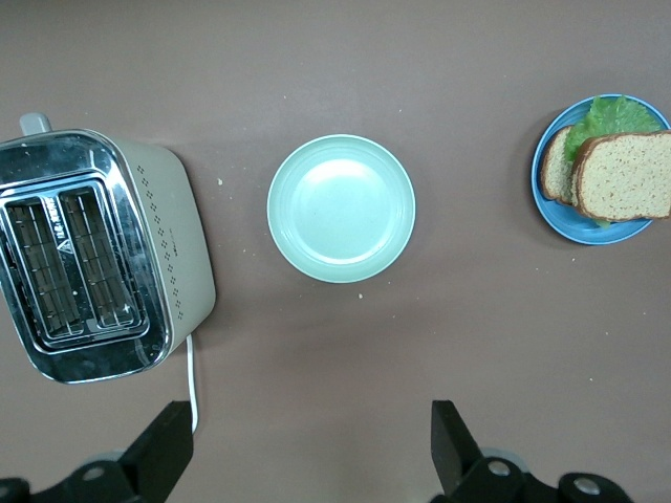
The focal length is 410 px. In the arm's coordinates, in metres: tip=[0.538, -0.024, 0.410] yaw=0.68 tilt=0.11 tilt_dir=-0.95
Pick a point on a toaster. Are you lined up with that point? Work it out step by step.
Toaster: pixel (106, 271)
Spot straight below the gripper: (333, 243)
Offset right in the picture ≈ -0.224 m
Offset up in the picture ≈ 0.005 m (as if seen from straight overhead; perspective puts the point's pixel below the landing spot)
Picture right, in the arm's axes = (cos(yaw), sin(yaw)) = (cos(0.68), sin(0.68)) = (0.778, 0.629)
Picture up, in the arm's axes = (-sin(yaw), cos(yaw)) = (-0.629, 0.778)
Move = offset right · picture right + offset up · picture up = -0.224 · (0.778, 0.629) + 0.005 · (-0.629, 0.778) = (-0.177, -0.137) m
New position = tip + move = (0.538, -0.024) + (-0.177, -0.137) = (0.361, -0.161) m
Length of the move = √((-0.177)² + (-0.137)²) = 0.224 m
Lined up (within 0.02 m)? 0.224 ≥ 0.02, so no
